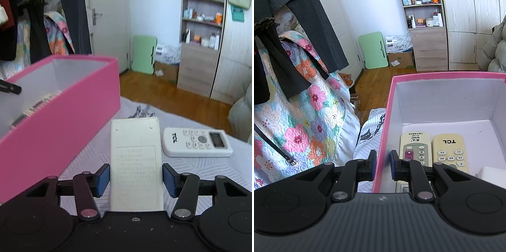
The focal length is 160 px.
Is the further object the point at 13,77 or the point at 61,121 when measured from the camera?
the point at 13,77

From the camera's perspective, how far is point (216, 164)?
21.6cm

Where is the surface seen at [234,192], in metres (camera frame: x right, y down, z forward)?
(0.060, 0.037, 0.067)

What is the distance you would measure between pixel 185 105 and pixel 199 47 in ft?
2.241

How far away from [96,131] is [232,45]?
1713 mm

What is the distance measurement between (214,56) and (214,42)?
169 millimetres

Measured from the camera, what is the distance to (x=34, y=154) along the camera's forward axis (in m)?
0.159

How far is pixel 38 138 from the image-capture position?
0.529 ft

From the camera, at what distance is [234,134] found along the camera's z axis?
73.4 centimetres

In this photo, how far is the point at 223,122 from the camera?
4.616 feet

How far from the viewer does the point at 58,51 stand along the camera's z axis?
38.40 inches

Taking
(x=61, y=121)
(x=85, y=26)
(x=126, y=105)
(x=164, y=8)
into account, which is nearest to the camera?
(x=61, y=121)

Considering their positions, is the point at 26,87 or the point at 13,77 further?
the point at 26,87

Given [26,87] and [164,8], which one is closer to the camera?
[26,87]

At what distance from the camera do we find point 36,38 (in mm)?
780

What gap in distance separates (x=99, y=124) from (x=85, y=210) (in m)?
0.228

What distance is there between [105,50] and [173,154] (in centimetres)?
189.8

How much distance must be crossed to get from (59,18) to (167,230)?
117.4 centimetres

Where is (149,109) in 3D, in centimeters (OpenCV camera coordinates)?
(4.9, -3.4, 33.0)

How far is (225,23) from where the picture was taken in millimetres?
1129

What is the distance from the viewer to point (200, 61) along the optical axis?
1.557 metres

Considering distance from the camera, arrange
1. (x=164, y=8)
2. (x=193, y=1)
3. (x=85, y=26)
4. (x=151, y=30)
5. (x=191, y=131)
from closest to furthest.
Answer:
1. (x=191, y=131)
2. (x=85, y=26)
3. (x=193, y=1)
4. (x=164, y=8)
5. (x=151, y=30)

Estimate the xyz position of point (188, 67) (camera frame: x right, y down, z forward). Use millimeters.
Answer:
(728, -699, 1688)
